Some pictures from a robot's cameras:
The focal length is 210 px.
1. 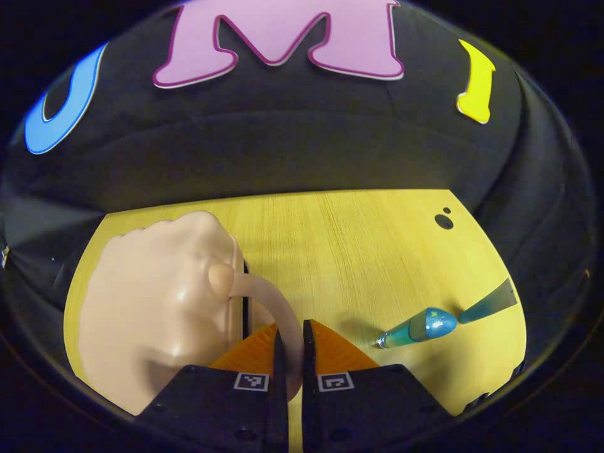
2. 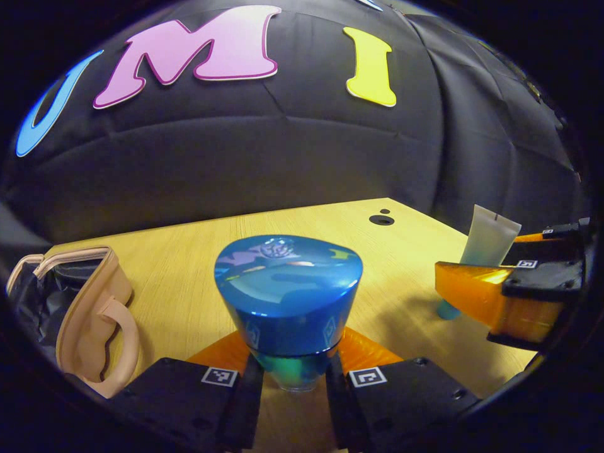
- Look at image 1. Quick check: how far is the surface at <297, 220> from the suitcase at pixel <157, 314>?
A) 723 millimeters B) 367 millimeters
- B
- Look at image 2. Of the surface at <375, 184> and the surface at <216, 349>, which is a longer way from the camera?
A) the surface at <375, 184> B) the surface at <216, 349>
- A
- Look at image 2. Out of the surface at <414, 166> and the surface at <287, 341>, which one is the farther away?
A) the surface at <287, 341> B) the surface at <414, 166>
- B
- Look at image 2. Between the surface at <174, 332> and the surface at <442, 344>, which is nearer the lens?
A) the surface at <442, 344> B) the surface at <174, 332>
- A
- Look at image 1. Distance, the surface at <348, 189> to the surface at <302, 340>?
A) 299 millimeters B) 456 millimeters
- B
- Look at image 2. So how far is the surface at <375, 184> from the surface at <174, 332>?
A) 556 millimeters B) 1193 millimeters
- A
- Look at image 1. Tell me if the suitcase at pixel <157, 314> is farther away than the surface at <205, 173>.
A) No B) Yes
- A
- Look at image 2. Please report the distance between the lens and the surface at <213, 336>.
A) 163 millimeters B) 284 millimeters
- A
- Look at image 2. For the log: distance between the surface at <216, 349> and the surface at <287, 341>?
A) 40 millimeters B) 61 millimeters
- B
